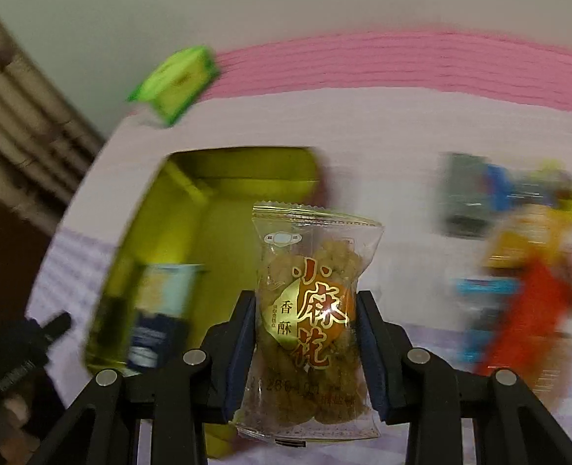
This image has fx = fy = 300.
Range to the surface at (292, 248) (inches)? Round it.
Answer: 5 in
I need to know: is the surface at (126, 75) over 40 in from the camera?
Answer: no
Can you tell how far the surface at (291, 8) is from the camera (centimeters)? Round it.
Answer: 38 cm
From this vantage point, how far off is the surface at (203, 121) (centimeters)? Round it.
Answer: 41 cm
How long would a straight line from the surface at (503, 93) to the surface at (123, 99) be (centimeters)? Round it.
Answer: 89 cm
